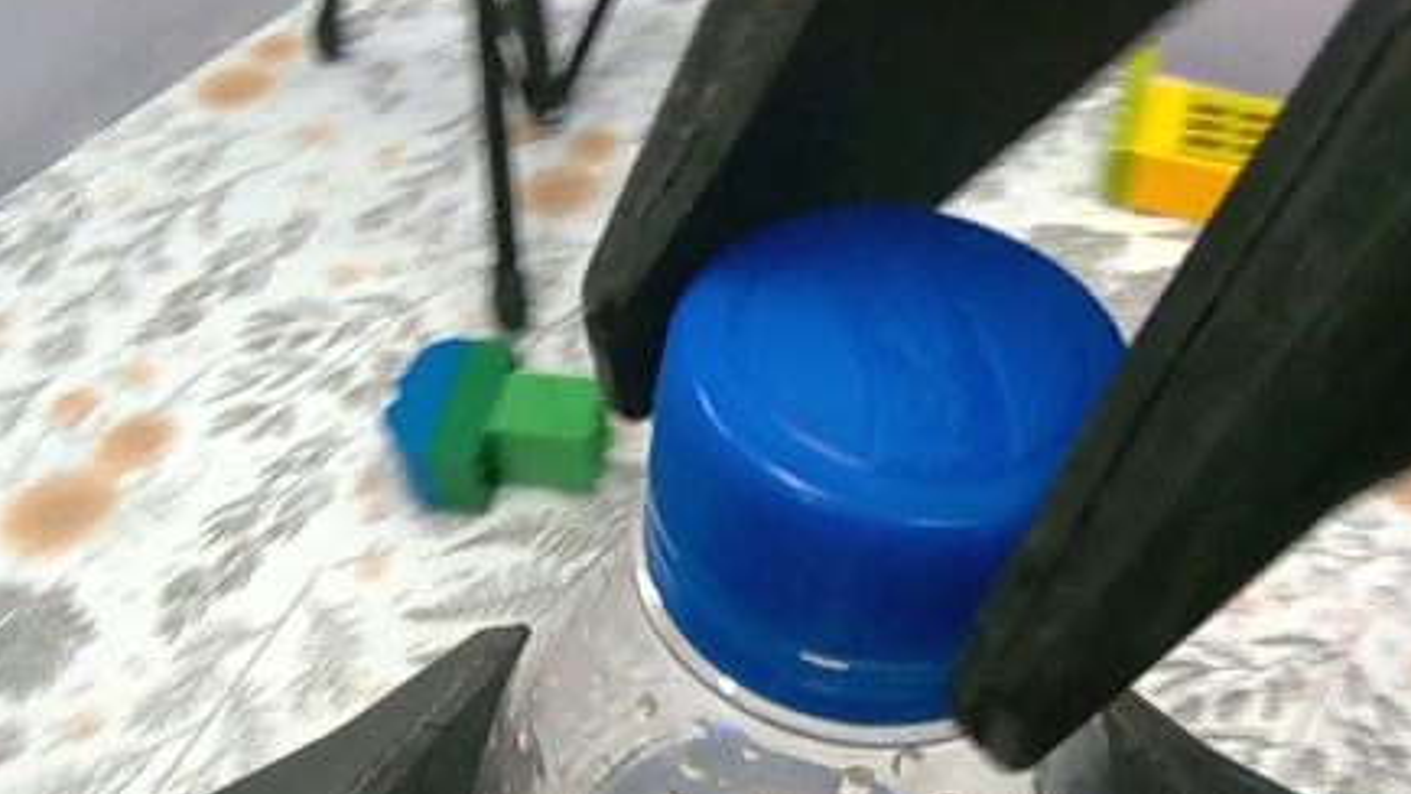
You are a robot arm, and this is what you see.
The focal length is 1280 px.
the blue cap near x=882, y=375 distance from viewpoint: 7.5 cm
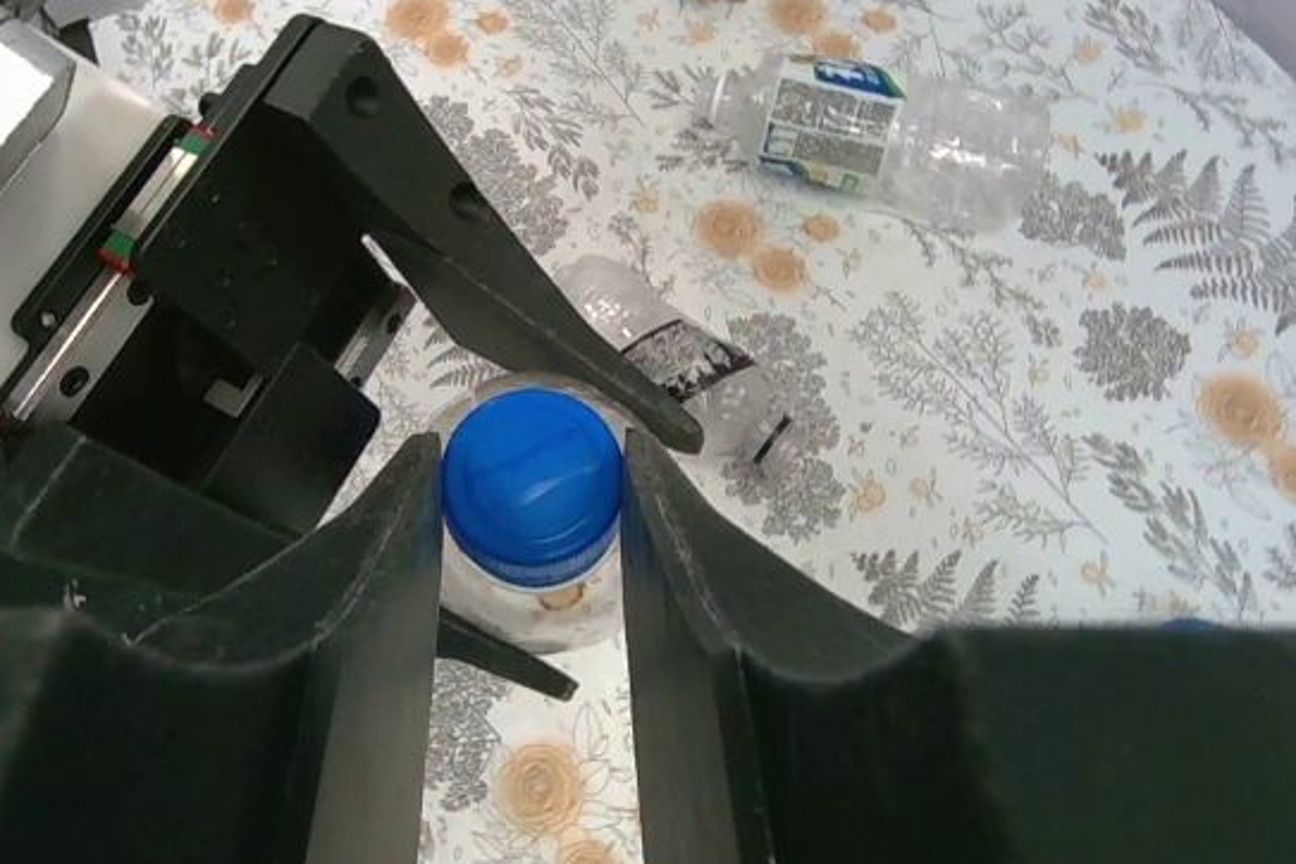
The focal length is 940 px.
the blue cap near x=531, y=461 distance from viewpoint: 14.6 cm
